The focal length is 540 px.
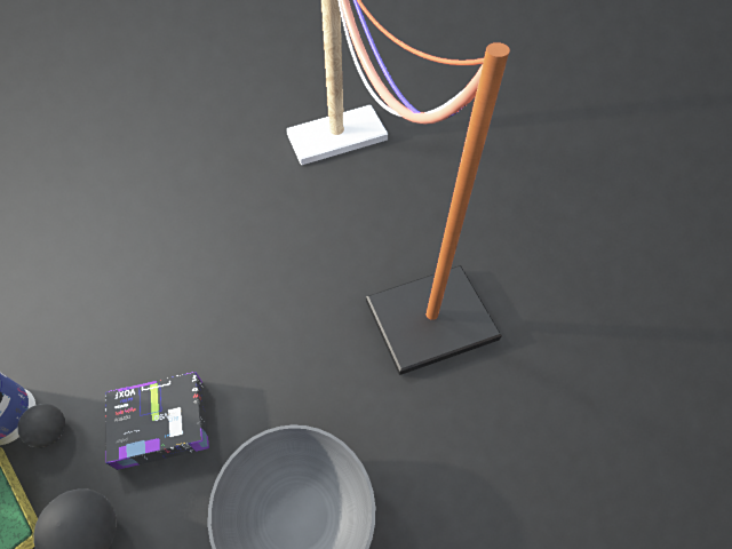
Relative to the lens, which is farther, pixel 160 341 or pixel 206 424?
pixel 160 341

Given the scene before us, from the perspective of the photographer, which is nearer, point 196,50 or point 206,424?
point 206,424

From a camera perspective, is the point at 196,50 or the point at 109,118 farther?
the point at 196,50

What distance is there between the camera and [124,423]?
50.9 cm

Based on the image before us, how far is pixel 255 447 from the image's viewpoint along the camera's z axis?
0.491m

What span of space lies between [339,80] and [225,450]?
453mm

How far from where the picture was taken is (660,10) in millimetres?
913

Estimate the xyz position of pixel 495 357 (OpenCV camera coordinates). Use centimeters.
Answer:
(13.7, 8.8, 58.6)

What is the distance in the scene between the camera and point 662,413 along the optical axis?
557 mm

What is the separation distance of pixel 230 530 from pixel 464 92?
0.407 metres

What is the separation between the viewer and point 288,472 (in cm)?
51.1

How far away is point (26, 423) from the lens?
1.620 feet

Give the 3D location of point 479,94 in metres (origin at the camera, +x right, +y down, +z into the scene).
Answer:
(0.070, -0.112, 0.339)

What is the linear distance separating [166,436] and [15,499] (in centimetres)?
14.5

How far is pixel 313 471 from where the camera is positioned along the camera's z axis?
20.10 inches

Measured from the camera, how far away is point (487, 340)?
58.2 cm

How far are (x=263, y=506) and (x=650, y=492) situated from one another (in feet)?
1.172
